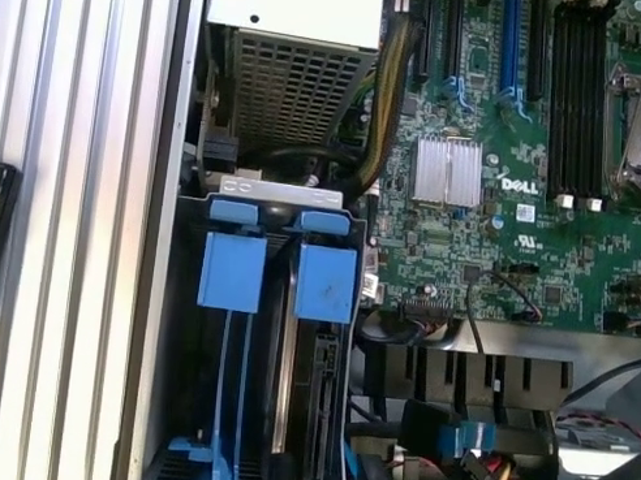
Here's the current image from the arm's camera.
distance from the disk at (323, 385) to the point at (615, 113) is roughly 31.4 centimeters
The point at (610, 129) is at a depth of 37.1 centimeters.
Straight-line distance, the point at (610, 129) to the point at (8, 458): 44.9 centimeters.
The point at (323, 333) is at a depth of 18.4 centimeters.
